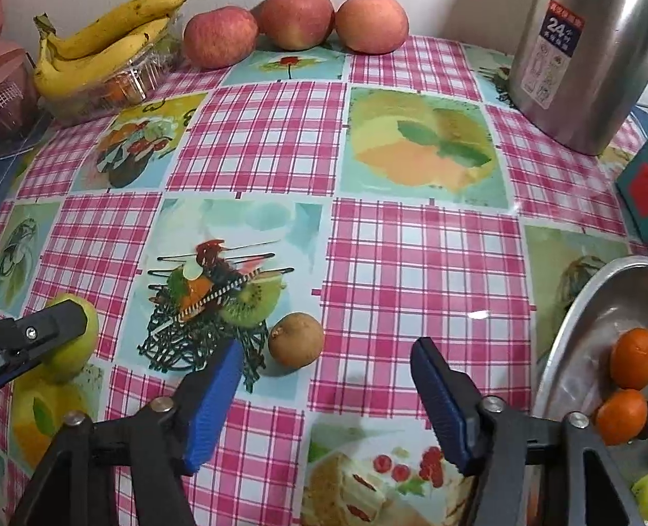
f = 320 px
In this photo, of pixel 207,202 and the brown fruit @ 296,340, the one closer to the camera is the brown fruit @ 296,340.
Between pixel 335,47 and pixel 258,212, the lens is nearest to pixel 258,212.
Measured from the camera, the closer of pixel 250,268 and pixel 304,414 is pixel 304,414.
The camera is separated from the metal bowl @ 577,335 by 13.3cm.
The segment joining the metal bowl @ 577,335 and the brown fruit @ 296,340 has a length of 15.7cm.
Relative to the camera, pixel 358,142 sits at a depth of 20.9cm.
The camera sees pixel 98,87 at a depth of 22.9cm.
